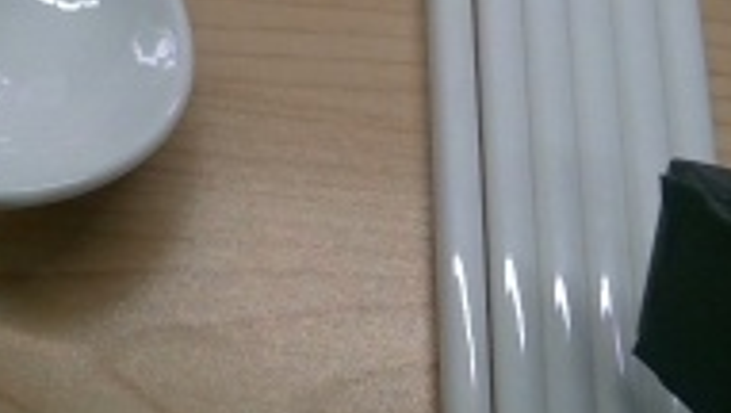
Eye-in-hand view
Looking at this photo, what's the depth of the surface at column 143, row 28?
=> around 11.6 cm
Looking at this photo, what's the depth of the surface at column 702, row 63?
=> around 13.7 cm
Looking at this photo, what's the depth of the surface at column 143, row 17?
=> around 11.7 cm
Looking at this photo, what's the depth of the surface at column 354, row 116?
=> around 12.9 cm
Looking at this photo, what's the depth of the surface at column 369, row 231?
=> around 12.1 cm
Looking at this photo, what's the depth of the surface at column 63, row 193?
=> around 9.3 cm
